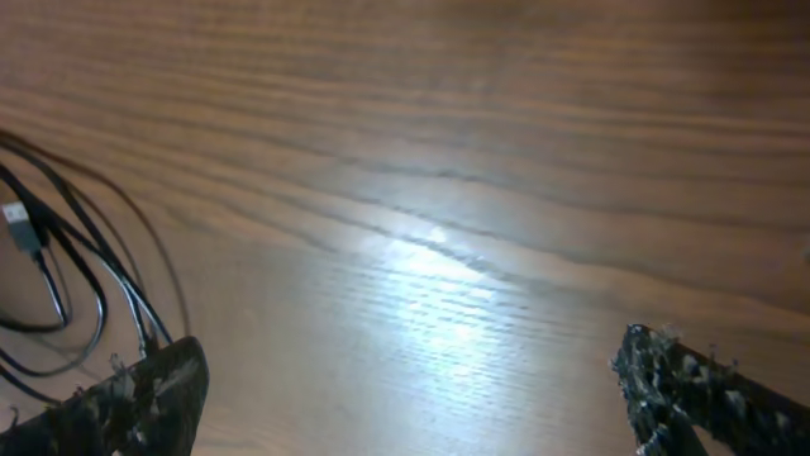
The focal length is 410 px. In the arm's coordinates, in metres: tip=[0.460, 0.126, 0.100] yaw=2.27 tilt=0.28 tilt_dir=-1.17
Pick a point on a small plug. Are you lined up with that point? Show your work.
Small plug: pixel (19, 218)
Going straight down, the gripper lands at: (464, 221)
Error right in the picture ≈ -0.307 m
Error up in the picture ≈ -0.026 m
Picture right, in the arm's axes = (cos(yaw), sin(yaw)) = (cos(2.27), sin(2.27)) = (-0.644, 0.765)
Picture up, in the arm's axes = (-sin(yaw), cos(yaw)) = (-0.765, -0.644)
Move = error right · picture right + error up · picture up = -0.307 · (-0.644, 0.765) + (-0.026) · (-0.765, -0.644) = (0.218, -0.218) m
Goal = tip + move = (0.460, 0.126) + (0.218, -0.218) = (0.678, -0.092) m
Length of the move = √(0.218² + (-0.218)²) = 0.308 m
Lined up (within 0.02 m)? 0.308 ≥ 0.02, so no
